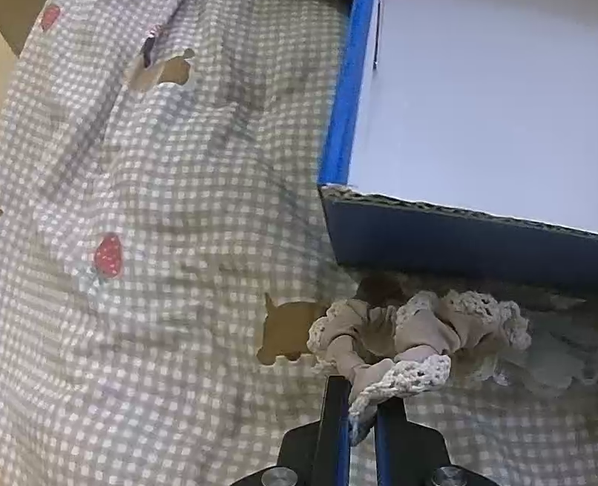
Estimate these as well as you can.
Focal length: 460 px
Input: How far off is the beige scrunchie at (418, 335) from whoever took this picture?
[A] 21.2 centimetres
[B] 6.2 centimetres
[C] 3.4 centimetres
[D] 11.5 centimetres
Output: [D] 11.5 centimetres
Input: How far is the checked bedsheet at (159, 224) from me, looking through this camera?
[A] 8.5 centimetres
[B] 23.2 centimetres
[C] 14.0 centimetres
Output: [B] 23.2 centimetres
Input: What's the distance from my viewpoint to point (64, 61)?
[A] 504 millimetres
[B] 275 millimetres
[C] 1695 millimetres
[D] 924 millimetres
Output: [B] 275 millimetres
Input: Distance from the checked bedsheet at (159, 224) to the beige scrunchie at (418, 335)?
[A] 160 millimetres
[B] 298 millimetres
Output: [A] 160 millimetres
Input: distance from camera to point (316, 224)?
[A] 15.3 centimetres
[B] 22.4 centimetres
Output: [B] 22.4 centimetres
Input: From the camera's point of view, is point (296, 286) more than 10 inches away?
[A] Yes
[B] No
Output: [B] No
